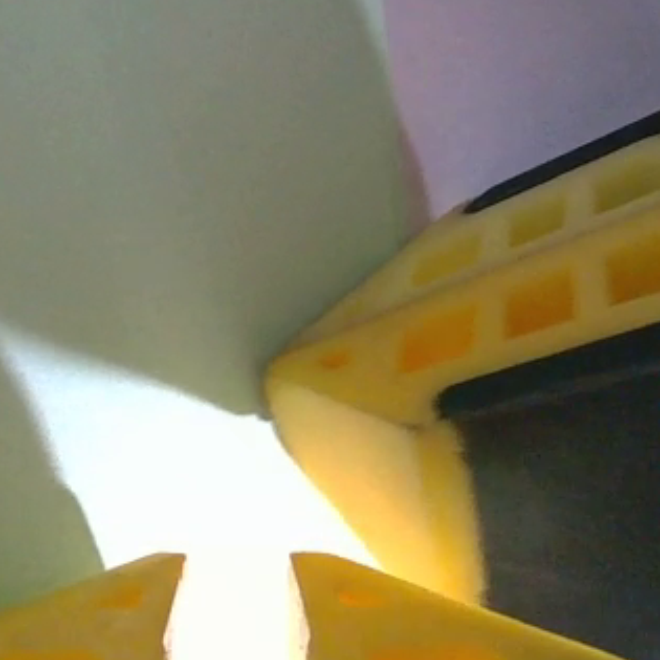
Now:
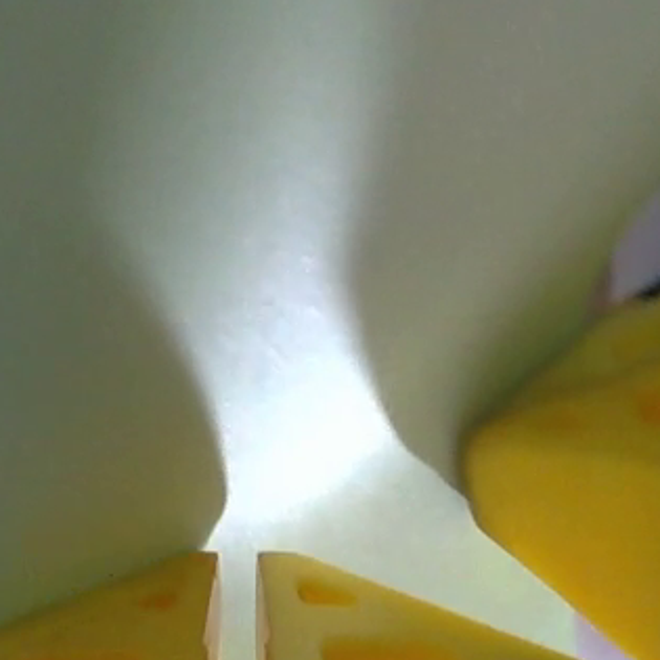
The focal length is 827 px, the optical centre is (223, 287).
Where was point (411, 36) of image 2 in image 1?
out of view
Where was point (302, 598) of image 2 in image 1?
on the gripper
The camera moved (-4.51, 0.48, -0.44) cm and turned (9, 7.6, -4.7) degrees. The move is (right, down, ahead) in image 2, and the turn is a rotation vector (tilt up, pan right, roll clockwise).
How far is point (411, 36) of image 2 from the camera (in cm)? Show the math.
Match in image 1: out of view, so can't triangulate
Depth by eye ≈ 9.4 cm
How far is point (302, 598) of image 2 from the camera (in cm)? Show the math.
Match in image 1: it moves with the camera, so can't triangulate
Depth by eye ≈ 8.0 cm
